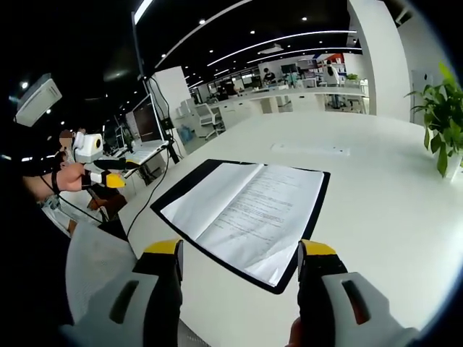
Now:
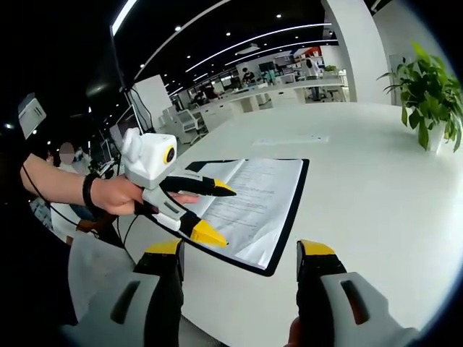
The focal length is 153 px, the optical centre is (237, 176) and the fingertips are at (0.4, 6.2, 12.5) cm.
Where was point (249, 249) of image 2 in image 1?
[261, 265]
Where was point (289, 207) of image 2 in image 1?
[307, 224]
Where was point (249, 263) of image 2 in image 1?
[259, 279]
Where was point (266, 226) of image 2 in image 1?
[282, 241]
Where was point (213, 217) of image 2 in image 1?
[225, 224]
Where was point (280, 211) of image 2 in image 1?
[297, 226]
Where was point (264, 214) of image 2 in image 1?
[280, 228]
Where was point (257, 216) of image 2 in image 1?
[273, 229]
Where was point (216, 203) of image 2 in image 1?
[230, 209]
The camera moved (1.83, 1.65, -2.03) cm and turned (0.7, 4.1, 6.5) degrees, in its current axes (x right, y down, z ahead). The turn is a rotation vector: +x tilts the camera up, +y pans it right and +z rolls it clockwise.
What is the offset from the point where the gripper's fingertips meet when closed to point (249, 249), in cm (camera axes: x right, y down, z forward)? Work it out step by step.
Same point in image 1: (261, 265)
Lens distortion: too large to triangulate
Depth: about 22.9 cm
Right of the camera: about 1.9 cm
Down from the camera: about 11.9 cm
Offset = (right, down, depth) - fingertips = (1.9, 11.9, 22.9) - (0.4, 6.2, 12.5) = (1.5, 5.7, 10.4) cm
Is that point where the fingertips would close? no
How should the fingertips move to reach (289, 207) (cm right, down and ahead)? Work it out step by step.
Same point in image 1: (307, 224)
Lens distortion: too large to triangulate
Depth: about 28.1 cm
Right of the camera: about 10.2 cm
Down from the camera: about 6.0 cm
Offset = (right, down, depth) - fingertips = (10.2, 6.0, 28.1) - (0.4, 6.2, 12.5) = (9.8, -0.2, 15.6) cm
Is that point where the fingertips would close? no
